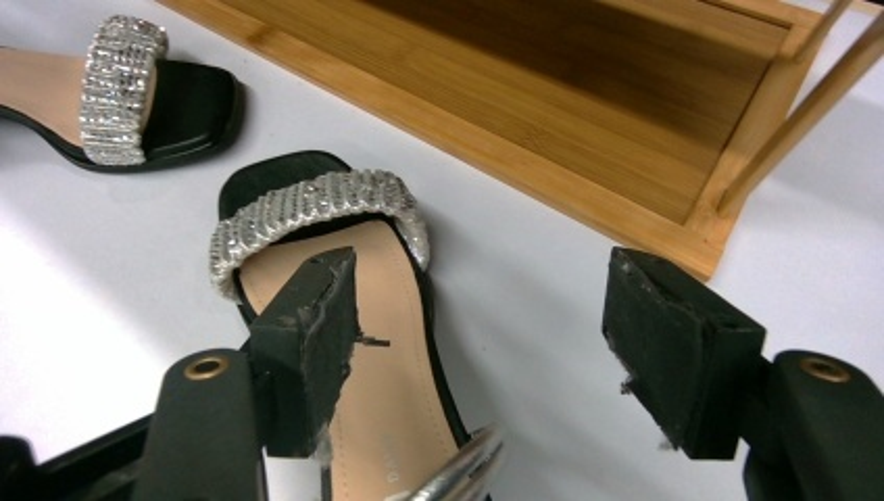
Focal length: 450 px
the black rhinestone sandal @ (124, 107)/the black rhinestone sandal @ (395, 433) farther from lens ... the black rhinestone sandal @ (124, 107)
